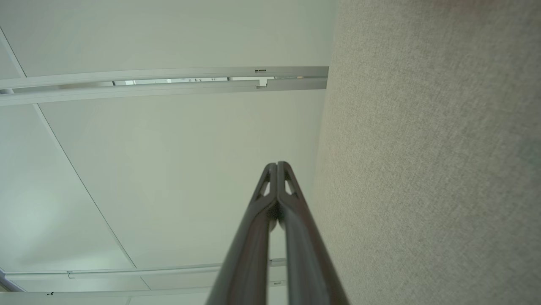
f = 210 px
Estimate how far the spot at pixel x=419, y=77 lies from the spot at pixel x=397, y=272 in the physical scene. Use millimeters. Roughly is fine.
175mm
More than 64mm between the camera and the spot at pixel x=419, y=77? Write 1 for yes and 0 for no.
1
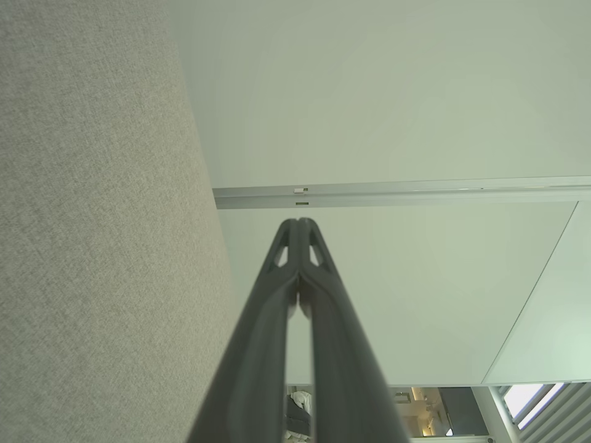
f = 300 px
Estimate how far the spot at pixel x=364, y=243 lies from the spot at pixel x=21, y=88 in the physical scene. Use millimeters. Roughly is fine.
799mm
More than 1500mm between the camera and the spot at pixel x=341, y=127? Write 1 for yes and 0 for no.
0
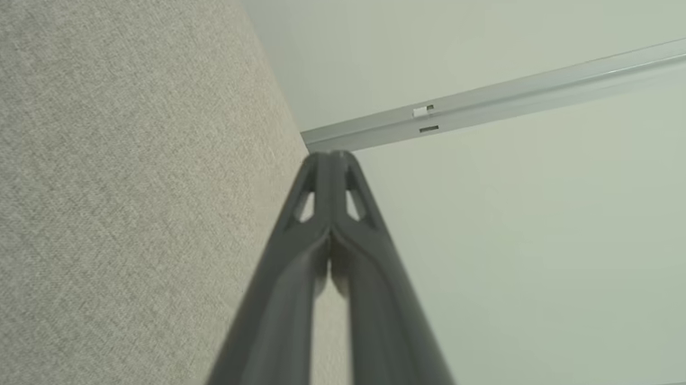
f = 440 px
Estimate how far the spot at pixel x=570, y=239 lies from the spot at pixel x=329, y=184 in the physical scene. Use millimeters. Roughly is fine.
951mm
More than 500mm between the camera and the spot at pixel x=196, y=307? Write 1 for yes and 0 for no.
0
